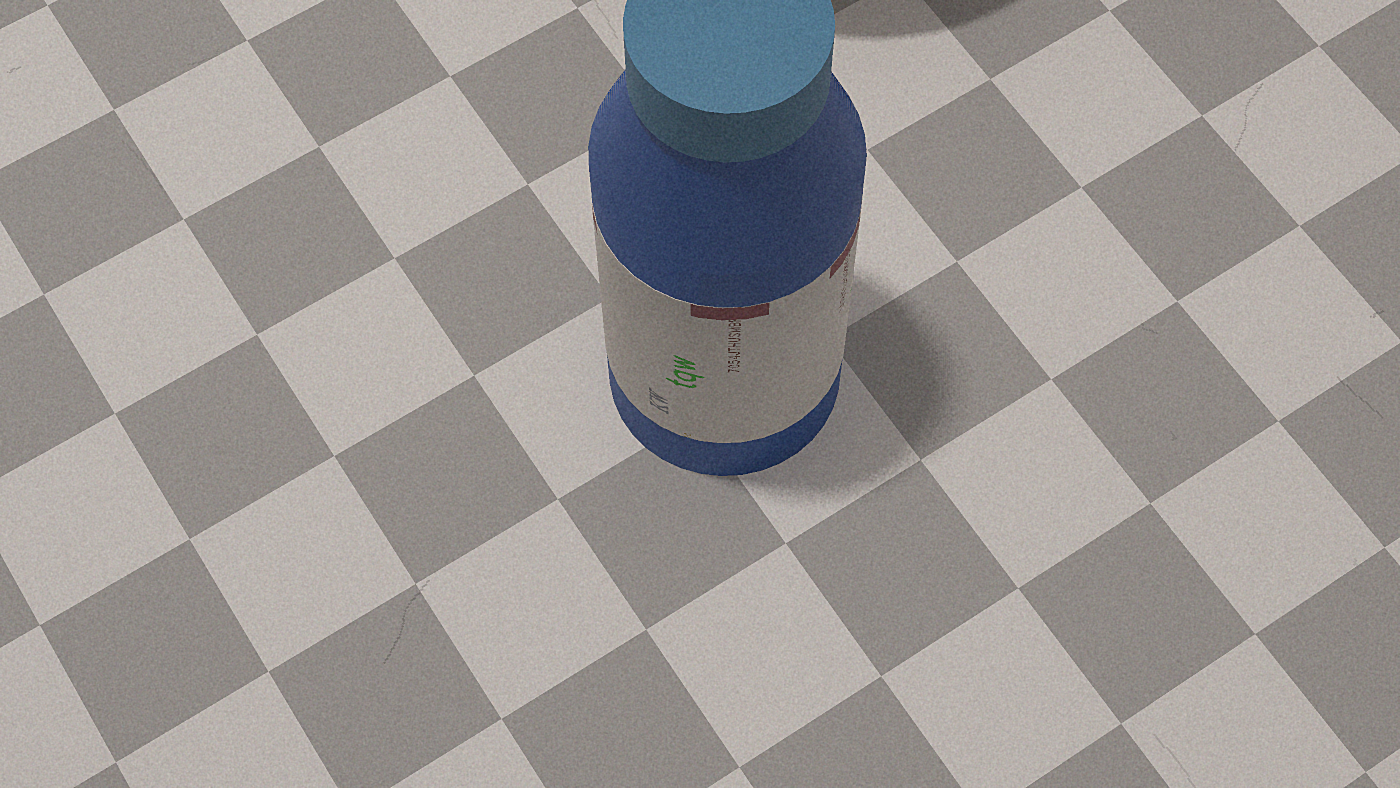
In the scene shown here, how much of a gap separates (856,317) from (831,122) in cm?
9.4

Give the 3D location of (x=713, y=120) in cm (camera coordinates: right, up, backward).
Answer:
(0.2, 3.8, -30.8)

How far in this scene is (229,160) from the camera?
43.4cm

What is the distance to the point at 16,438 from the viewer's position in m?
0.409

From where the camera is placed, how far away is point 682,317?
0.350 meters

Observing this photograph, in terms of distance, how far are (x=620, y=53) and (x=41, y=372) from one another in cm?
12.8

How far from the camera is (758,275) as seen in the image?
13.23 inches

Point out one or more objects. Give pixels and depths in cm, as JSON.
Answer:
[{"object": "bottle", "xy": [726, 228], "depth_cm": 32.8}]

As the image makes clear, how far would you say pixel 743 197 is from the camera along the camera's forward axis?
325mm

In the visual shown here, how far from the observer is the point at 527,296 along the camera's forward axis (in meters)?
0.421

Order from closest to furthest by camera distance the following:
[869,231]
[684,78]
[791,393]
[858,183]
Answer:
1. [684,78]
2. [858,183]
3. [791,393]
4. [869,231]

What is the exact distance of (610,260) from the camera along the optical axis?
35.2cm

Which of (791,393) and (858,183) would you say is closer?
(858,183)

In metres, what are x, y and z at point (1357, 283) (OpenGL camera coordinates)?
(0.125, 0.021, -0.421)

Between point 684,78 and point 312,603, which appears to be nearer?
point 684,78

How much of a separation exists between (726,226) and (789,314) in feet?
0.093

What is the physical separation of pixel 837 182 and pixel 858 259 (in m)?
0.091

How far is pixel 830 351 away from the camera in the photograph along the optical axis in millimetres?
380
